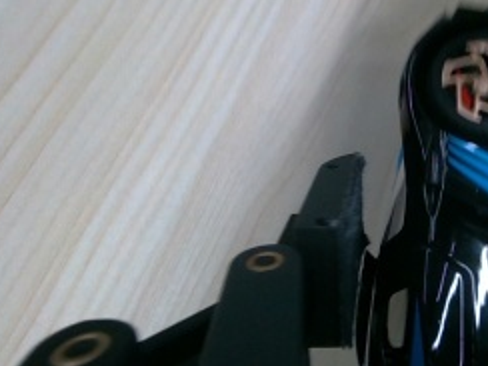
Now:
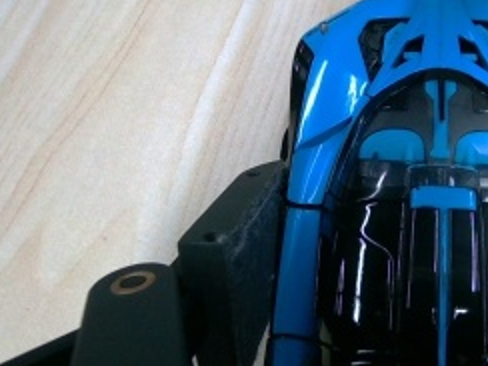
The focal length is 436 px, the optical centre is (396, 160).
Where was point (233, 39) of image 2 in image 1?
hidden
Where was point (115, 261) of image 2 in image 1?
hidden
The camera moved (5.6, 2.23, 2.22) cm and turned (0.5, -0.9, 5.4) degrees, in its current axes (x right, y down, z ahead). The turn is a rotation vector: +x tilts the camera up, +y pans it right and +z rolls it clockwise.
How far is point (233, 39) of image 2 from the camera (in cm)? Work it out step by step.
In image 1: hidden, so can't triangulate
Depth ≈ 13.0 cm
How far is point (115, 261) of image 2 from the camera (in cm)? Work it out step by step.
In image 1: hidden, so can't triangulate
Depth ≈ 11.0 cm
